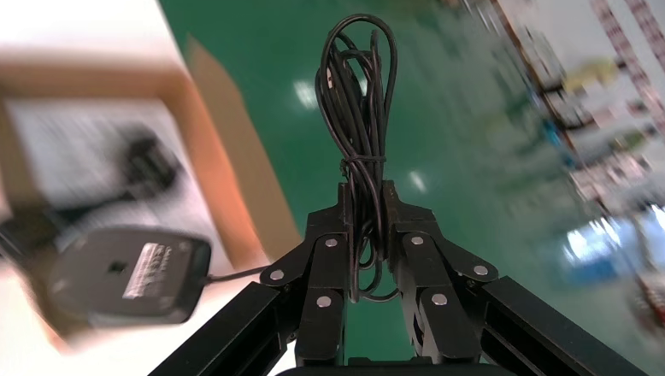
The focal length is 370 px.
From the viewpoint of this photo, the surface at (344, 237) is 0.121 m away.
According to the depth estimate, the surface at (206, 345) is 0.078 m from the camera.
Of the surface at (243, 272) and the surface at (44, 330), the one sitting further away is the surface at (243, 272).
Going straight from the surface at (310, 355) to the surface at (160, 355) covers 0.351 m.
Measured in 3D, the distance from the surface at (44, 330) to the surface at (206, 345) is 0.321 m.
